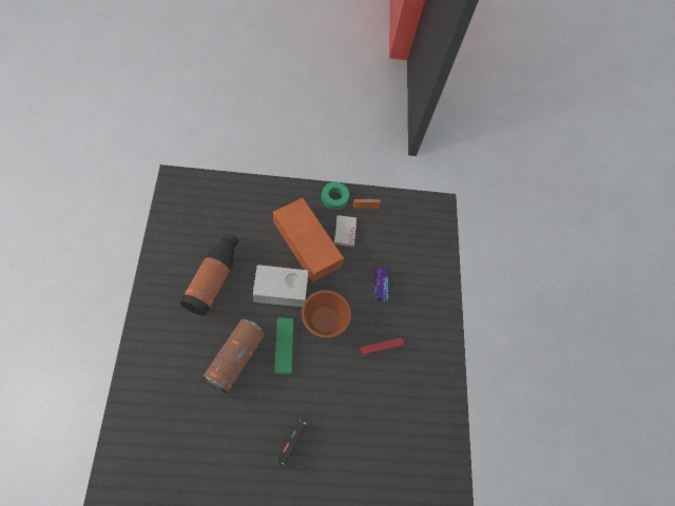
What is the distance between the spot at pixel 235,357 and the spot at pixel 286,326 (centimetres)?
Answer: 12
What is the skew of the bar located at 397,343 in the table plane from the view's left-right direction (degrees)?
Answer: 15
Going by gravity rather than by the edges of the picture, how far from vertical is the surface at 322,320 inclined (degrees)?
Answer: 90
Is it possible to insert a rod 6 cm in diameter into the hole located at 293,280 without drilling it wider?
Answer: No.
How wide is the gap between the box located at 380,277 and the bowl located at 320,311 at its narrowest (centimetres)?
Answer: 7
